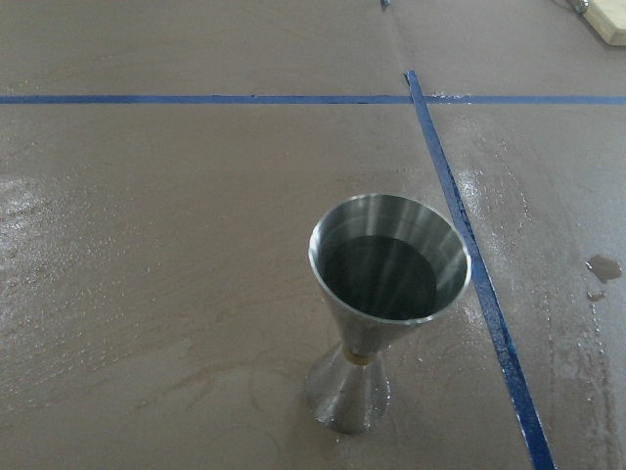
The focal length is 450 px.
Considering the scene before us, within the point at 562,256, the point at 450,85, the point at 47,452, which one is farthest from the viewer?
the point at 450,85

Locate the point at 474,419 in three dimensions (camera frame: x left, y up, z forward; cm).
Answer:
(-7.8, -8.8, 21.9)

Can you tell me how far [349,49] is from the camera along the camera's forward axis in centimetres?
41.6

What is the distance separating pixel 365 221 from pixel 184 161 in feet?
0.650

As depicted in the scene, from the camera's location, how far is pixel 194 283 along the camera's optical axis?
0.847 ft

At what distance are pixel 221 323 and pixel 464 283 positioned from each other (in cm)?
14.6

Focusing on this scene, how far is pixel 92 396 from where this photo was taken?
0.712 ft

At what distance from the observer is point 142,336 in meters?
0.237

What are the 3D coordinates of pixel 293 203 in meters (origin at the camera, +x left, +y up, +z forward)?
(0.013, 0.023, 0.299)

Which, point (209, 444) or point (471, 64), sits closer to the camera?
point (209, 444)

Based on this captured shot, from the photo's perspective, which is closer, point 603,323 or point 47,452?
point 47,452

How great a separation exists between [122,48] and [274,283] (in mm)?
278

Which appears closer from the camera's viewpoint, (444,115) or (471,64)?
(444,115)

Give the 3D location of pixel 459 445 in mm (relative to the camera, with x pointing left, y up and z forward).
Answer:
(-68, -97, 212)

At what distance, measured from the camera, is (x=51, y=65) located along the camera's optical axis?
38.0 cm

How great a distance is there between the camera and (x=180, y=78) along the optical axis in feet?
1.235

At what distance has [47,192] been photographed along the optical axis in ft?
0.966

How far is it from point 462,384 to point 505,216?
12.4 centimetres

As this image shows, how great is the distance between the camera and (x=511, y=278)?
27.1 centimetres

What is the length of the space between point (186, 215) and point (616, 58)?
16.84 inches

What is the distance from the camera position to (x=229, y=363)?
0.756 feet

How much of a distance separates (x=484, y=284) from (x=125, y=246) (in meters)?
0.214

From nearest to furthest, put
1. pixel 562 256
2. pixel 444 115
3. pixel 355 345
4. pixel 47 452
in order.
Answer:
1. pixel 355 345
2. pixel 47 452
3. pixel 562 256
4. pixel 444 115
